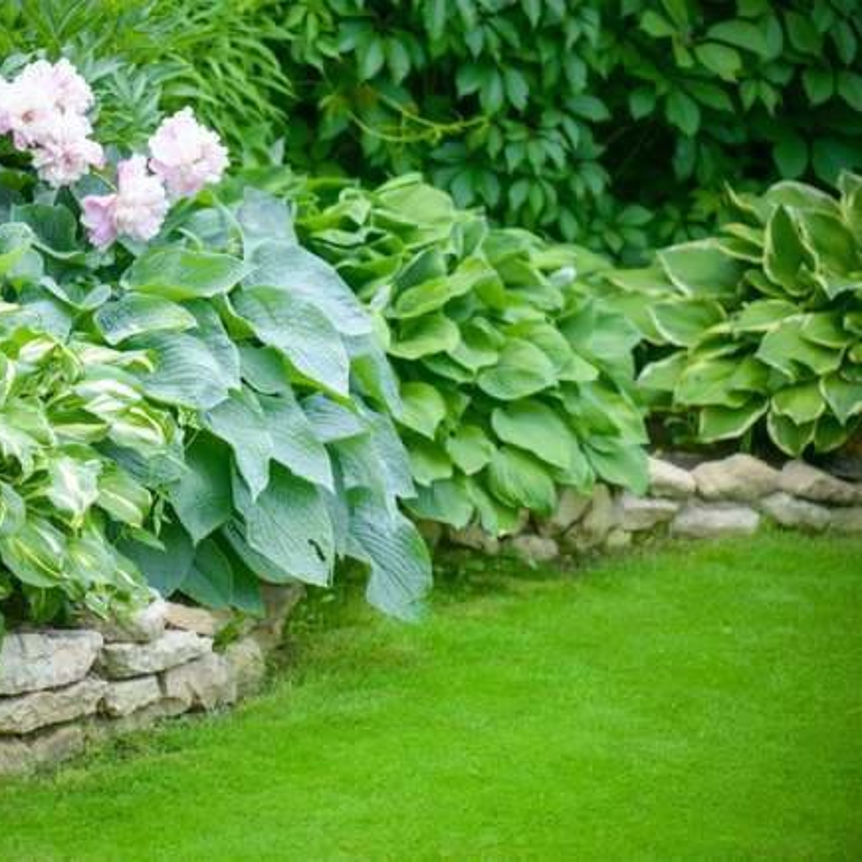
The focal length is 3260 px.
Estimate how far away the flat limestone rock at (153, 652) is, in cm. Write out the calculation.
Opposite edges: (95, 667), (212, 641)
Physical size ≈ 28.7 cm
Size in pixels = √((212 − 95)² + (667 − 641)²) = 120 px
Depth = focal length × physical size / size in pixels = 3260 × 28.7 / 120 = 779.7 cm
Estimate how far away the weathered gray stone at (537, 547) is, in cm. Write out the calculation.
Opposite edges: (512, 552), (559, 546)
Physical size ≈ 15.3 cm
Size in pixels = √((559 − 512)² + (552 − 546)²) = 47 px
Depth = focal length × physical size / size in pixels = 3260 × 15.3 / 47 = 1061.2 cm
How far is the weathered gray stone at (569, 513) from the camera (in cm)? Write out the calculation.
Opposite edges: (581, 489), (551, 533)
Physical size ≈ 17.0 cm
Size in pixels = √((581 − 551)² + (533 − 489)²) = 53 px
Depth = focal length × physical size / size in pixels = 3260 × 17.0 / 53 = 1045.7 cm
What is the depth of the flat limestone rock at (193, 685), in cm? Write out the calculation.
Opposite edges: (160, 682), (235, 682)
Physical size ≈ 18.5 cm
Size in pixels = 235 − 160 = 75 px
Depth = focal length × physical size / size in pixels = 3260 × 18.5 / 75 = 804.1 cm
